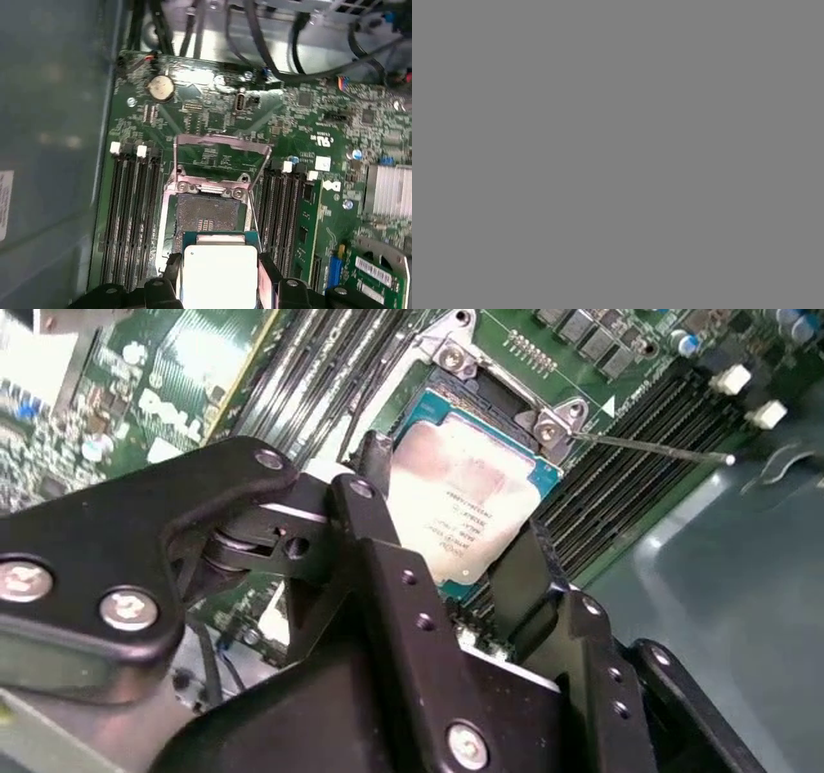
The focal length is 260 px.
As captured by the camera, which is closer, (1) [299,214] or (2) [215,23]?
(1) [299,214]

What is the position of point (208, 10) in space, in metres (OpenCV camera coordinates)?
(0.003, -0.134, 0.231)

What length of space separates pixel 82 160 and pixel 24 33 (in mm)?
95

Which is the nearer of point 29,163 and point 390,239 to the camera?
point 29,163

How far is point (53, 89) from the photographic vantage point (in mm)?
125

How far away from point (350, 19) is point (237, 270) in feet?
0.790

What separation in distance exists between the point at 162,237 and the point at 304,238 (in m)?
0.114

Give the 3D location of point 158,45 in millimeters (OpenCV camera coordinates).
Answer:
(-42, -102, 229)

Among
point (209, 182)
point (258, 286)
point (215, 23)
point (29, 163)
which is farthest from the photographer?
point (215, 23)

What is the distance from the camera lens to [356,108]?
222 millimetres

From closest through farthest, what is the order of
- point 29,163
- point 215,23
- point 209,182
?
point 29,163 < point 209,182 < point 215,23

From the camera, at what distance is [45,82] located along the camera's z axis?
117mm

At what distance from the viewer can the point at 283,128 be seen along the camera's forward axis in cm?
22.0

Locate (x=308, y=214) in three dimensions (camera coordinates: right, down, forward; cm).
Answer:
(8.0, 4.4, 19.8)

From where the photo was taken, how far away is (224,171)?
0.217 m

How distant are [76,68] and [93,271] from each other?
16.0cm

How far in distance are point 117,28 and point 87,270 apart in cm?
20.3

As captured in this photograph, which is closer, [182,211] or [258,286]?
[258,286]

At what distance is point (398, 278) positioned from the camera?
0.155 m

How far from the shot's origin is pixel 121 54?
0.213 meters

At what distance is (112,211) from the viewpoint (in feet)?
0.686

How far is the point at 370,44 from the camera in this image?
23.8 cm

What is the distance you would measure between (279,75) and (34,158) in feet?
0.572
